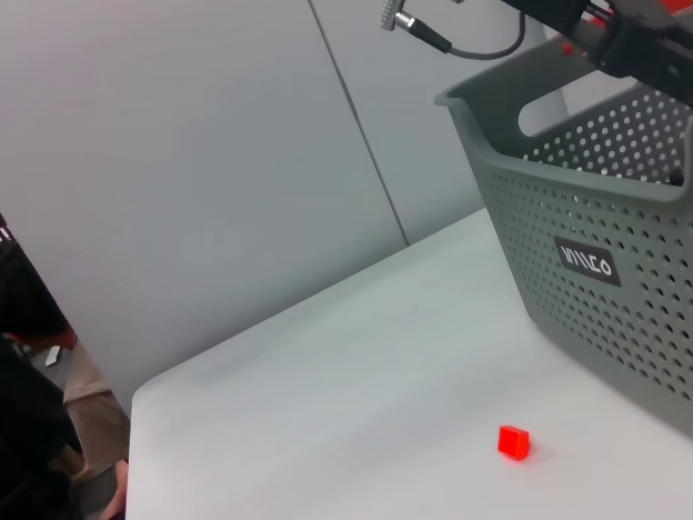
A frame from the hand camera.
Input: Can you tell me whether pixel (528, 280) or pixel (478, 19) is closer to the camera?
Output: pixel (528, 280)
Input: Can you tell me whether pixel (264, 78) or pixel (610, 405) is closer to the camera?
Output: pixel (610, 405)
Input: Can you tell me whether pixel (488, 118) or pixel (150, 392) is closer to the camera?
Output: pixel (488, 118)
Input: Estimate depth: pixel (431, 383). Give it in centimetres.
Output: 52.9
